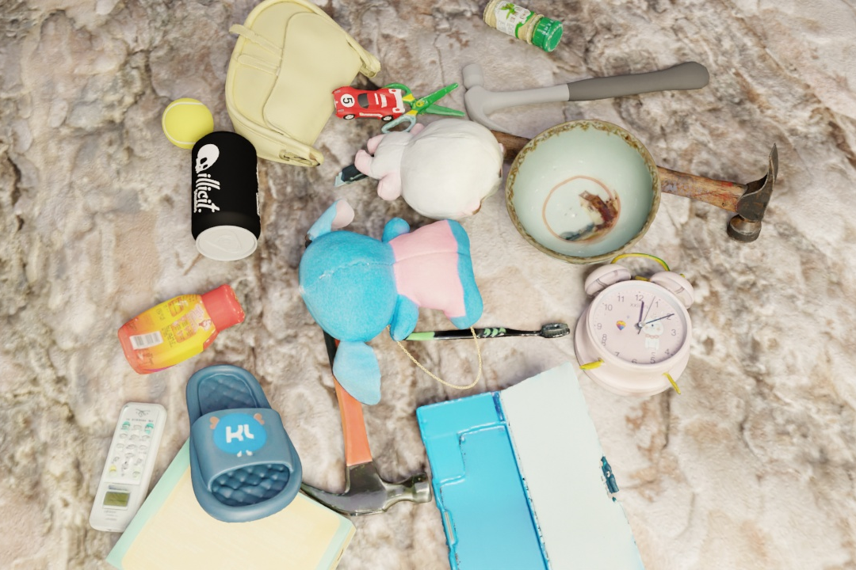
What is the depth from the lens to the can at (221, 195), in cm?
88.0
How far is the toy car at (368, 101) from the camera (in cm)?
92.8
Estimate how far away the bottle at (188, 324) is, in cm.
81.6
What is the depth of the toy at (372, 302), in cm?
76.1
